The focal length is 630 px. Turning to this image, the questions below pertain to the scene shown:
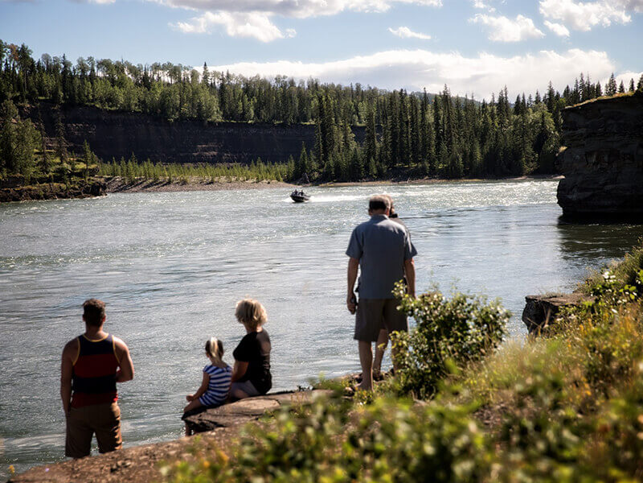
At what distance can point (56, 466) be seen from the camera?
241 inches

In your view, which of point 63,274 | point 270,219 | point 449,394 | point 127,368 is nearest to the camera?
point 449,394

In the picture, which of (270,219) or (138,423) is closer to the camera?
(138,423)

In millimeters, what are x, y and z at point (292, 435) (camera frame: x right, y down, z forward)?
(-203, 1339, 4363)

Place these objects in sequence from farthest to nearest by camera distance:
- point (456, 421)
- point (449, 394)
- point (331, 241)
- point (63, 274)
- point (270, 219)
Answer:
point (270, 219) → point (331, 241) → point (63, 274) → point (449, 394) → point (456, 421)

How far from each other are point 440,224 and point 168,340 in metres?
28.5

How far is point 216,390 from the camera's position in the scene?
7.24 metres

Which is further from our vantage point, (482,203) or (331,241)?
(482,203)

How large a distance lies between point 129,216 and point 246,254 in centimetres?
3238

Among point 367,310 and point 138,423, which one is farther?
point 138,423

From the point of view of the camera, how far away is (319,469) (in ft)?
11.6

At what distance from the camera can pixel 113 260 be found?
29203mm

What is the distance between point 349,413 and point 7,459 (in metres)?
4.89

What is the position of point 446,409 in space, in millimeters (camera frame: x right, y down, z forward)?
(714, 957, 3598)

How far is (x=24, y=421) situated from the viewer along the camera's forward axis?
940cm

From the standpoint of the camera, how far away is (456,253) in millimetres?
26453

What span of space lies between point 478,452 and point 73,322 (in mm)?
14718

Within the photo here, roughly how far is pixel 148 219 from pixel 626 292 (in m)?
49.6

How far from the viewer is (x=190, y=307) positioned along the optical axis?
57.6 ft

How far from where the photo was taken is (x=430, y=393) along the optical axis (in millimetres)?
6504

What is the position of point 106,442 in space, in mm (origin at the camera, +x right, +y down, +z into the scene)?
(-2296, 2141, 6727)

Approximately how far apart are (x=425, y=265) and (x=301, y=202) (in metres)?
50.6

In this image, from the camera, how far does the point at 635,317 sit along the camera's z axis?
755cm
